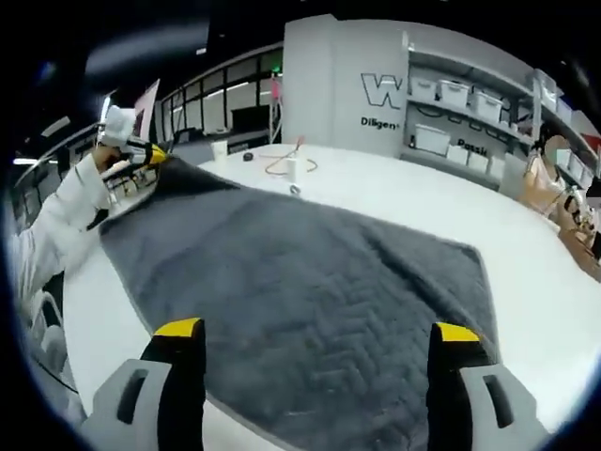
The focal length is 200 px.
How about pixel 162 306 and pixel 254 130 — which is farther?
pixel 254 130

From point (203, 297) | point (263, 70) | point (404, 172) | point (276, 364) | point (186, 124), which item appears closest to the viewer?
point (276, 364)

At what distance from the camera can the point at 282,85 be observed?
2.193 metres

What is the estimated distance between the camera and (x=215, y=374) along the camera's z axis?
11.6 cm

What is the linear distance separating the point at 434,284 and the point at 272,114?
280.8 centimetres

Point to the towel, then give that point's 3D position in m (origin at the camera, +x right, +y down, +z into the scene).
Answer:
(309,282), at (0.000, 0.053, 0.210)

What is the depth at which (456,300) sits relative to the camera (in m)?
0.169

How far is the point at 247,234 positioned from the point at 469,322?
0.307m

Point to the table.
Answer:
(554, 310)

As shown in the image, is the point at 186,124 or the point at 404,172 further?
the point at 186,124

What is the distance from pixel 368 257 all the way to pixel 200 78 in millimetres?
5247

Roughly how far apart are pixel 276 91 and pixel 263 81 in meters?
1.109

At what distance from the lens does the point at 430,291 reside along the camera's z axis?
7.21 inches

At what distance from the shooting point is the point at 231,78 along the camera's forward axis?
9.401 feet

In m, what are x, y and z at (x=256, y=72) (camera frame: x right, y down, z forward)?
(-0.969, -2.954, 2.676)

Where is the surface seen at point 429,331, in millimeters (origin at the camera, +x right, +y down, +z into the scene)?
(117, 95, 150)

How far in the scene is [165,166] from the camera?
37.3cm

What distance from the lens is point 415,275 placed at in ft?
0.671

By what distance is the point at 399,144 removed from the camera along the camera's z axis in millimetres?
2122
